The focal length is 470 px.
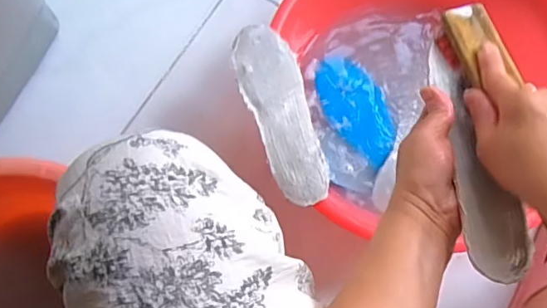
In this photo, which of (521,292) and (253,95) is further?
(521,292)

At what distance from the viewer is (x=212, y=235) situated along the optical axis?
10.51 inches

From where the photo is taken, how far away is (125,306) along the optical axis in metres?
0.25

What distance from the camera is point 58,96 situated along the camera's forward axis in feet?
2.55

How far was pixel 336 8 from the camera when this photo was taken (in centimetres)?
66.6

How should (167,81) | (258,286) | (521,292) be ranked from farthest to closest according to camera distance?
(167,81) → (521,292) → (258,286)

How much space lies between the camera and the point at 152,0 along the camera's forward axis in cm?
87.5

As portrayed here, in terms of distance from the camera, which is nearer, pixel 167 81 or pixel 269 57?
pixel 269 57

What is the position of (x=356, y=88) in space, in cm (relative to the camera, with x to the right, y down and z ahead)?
(11.8, -9.3, 69.1)

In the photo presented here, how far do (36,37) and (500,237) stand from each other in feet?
2.32

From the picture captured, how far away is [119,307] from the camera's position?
0.822ft

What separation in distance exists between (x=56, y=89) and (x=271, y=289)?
61.6cm

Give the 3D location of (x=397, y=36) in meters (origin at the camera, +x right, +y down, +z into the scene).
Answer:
(0.182, -0.174, 0.725)

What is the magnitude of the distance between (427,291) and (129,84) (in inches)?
26.43

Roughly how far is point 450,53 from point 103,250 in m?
0.34

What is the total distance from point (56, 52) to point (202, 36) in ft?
0.78

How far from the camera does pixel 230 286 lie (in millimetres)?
272

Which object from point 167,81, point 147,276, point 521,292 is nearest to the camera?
point 147,276

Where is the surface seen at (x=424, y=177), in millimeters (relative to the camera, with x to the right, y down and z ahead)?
(118, 19, 378)

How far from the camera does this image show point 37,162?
58.0 centimetres

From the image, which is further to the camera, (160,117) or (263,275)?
(160,117)

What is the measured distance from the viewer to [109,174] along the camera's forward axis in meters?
0.26

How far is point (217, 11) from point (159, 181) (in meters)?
0.60
